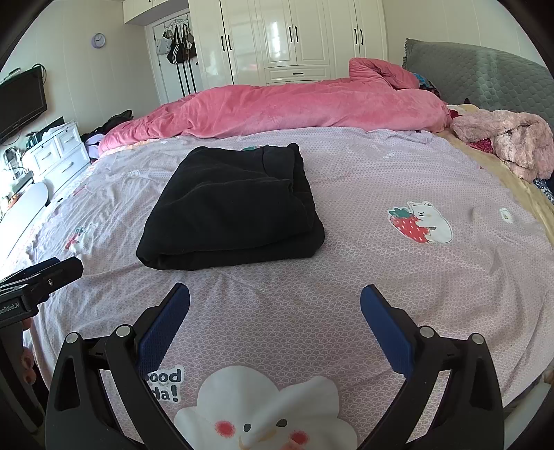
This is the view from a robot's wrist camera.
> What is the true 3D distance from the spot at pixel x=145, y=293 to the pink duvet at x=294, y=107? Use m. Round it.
0.47 meters
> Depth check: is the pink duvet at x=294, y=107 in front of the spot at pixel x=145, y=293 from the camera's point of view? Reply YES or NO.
NO
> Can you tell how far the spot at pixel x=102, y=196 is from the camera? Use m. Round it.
0.39 meters
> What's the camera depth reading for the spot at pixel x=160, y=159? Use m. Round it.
0.48 meters
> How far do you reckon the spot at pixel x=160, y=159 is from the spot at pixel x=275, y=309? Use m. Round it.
0.50 meters
